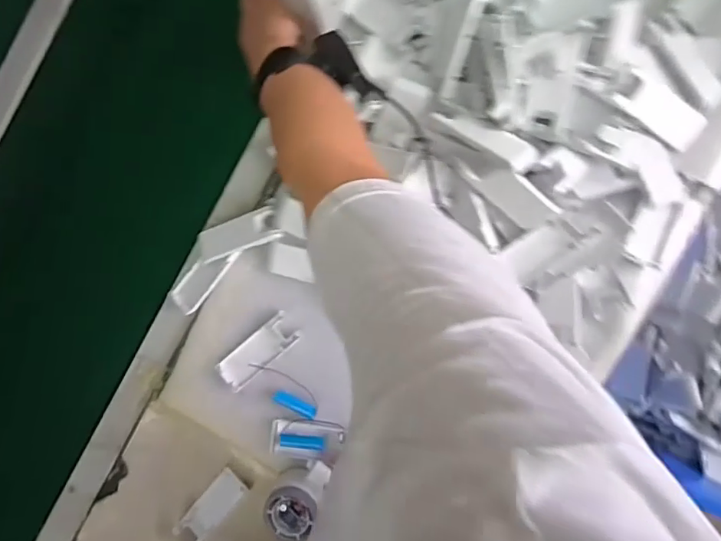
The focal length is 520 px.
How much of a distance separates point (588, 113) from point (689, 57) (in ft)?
0.432

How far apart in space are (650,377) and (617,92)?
0.352 meters

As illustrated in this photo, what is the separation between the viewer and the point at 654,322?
0.661m

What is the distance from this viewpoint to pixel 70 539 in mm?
614

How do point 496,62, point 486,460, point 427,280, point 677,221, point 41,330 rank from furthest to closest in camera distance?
1. point 41,330
2. point 677,221
3. point 496,62
4. point 427,280
5. point 486,460

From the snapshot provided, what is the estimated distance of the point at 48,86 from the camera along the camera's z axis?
62.2 cm

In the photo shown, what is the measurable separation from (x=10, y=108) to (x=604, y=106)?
68.3 centimetres

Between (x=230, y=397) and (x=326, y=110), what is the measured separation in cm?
36.4

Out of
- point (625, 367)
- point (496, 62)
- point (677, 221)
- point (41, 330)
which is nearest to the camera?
point (496, 62)

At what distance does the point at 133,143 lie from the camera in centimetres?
76.8

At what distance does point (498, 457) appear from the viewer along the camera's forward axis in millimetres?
202

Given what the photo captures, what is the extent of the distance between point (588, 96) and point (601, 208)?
109mm

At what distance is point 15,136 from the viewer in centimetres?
62.0

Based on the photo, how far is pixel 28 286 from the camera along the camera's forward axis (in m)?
0.713

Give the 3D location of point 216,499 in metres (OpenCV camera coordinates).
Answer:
(-0.166, 0.255, 0.593)

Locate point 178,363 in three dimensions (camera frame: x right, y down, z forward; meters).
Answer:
(-0.217, 0.108, 0.598)

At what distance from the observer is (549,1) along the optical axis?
0.468 metres

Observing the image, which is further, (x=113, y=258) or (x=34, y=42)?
(x=113, y=258)

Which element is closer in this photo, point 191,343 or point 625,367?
point 191,343

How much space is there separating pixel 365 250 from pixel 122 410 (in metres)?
0.460

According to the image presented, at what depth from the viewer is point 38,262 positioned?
706 millimetres

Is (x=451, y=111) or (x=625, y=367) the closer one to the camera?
(x=451, y=111)

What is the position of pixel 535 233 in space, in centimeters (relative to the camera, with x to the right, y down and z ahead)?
(16.6, -3.9, 53.0)
